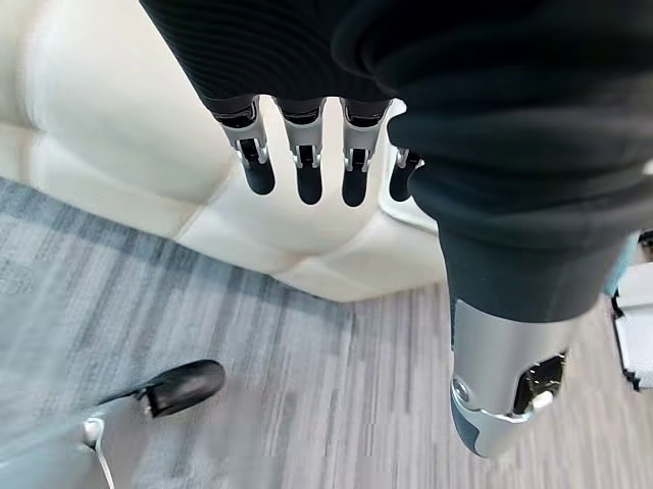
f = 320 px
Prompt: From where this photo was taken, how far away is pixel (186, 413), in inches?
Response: It's about 21.6 inches away.

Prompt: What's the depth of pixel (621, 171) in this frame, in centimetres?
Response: It's 5.1 centimetres away.

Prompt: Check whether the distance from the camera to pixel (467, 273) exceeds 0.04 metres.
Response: yep

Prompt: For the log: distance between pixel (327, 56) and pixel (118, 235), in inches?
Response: Just about 24.4 inches.

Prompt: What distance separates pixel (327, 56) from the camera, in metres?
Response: It's roughly 0.070 metres from the lens.

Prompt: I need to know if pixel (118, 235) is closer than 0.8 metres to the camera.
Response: yep

